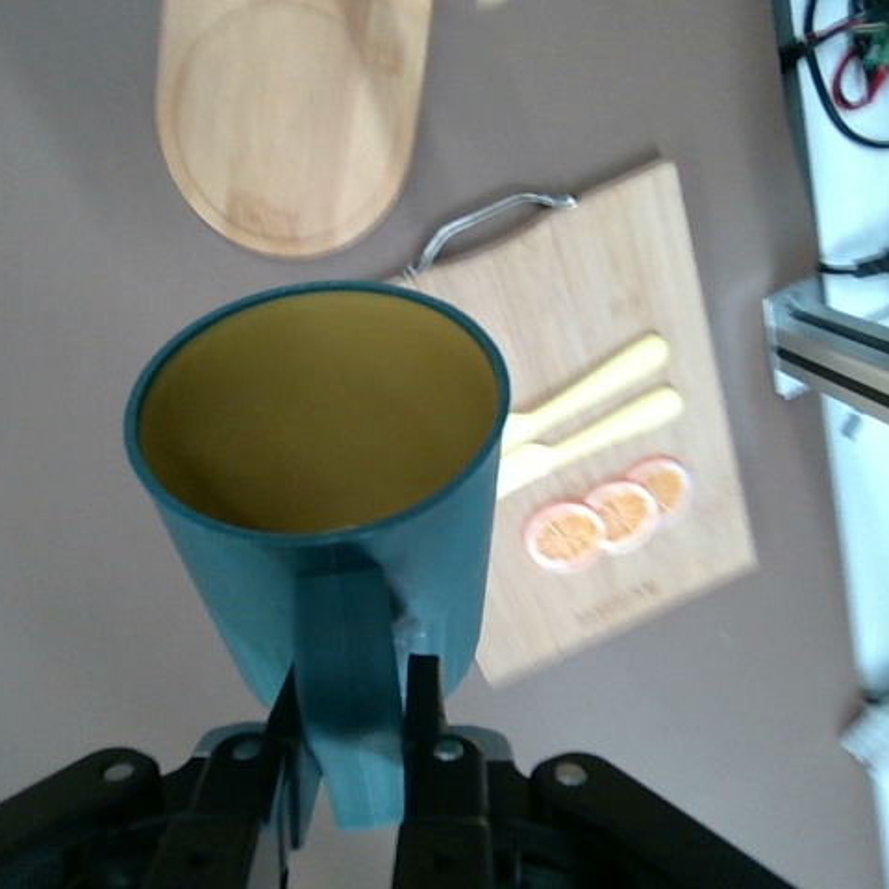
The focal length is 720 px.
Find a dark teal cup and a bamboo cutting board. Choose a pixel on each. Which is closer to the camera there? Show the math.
Dark teal cup: pixel (315, 430), depth ≈ 21.2 cm
Bamboo cutting board: pixel (286, 97), depth ≈ 38.3 cm
Comparison: 21.2 < 38.3
Closer to the camera: dark teal cup
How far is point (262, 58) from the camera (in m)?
0.372
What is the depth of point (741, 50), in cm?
42.8
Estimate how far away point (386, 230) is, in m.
0.431
